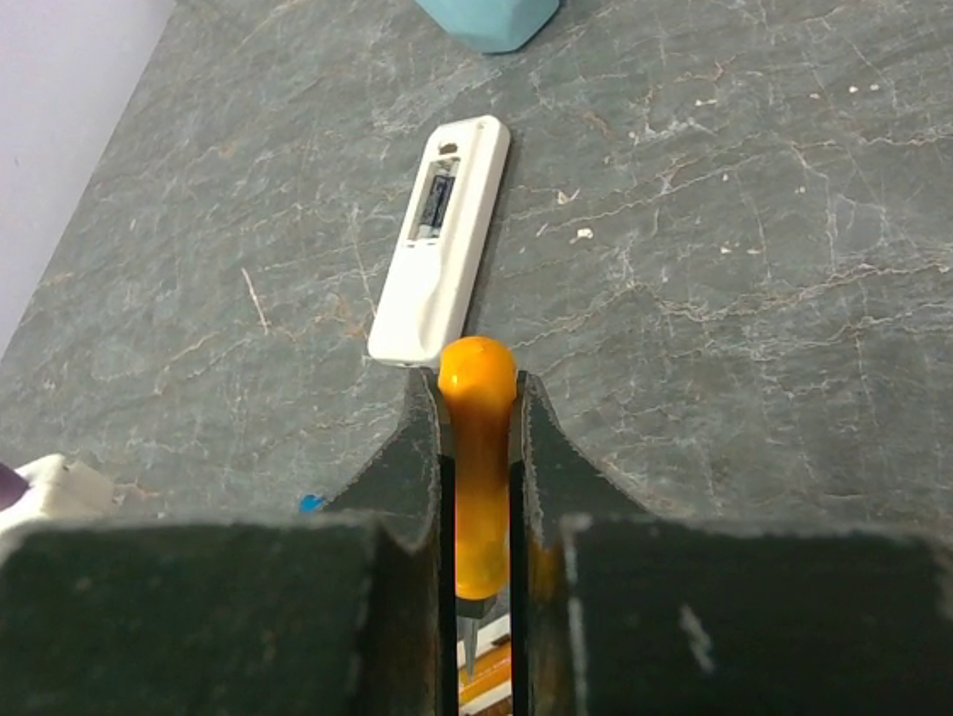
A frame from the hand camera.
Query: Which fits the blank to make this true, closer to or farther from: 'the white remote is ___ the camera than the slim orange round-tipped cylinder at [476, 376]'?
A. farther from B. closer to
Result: A. farther from
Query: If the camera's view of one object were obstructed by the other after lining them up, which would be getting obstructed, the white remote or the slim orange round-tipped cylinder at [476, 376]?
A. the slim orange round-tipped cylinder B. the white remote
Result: B. the white remote
